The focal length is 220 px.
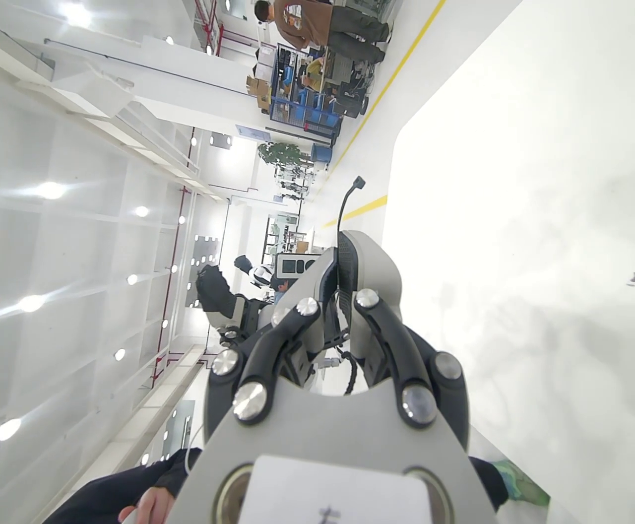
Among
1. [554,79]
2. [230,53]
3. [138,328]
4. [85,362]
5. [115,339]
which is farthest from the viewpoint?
[230,53]

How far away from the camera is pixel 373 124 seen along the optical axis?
297.1 centimetres

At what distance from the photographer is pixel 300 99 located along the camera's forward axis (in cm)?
447.0

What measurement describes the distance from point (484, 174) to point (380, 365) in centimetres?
35.8

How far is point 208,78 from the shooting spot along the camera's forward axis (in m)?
4.358

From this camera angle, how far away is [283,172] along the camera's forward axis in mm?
6486

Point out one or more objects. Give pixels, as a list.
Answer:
- zip tie (341, 213)

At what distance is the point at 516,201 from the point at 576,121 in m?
0.091

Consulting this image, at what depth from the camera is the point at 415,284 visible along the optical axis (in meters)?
0.453

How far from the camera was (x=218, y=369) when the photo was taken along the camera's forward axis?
6.8cm

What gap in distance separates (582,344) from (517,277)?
81mm

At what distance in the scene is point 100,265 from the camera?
407.8 centimetres

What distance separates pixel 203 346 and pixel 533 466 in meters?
7.713

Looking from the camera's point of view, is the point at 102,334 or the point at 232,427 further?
the point at 102,334

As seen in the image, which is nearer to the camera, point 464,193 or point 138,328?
point 464,193

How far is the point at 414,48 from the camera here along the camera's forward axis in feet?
7.005

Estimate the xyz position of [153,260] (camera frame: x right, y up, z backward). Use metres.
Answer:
(-4.422, -0.377, -5.333)

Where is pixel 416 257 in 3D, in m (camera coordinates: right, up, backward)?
(0.168, -0.026, -0.462)
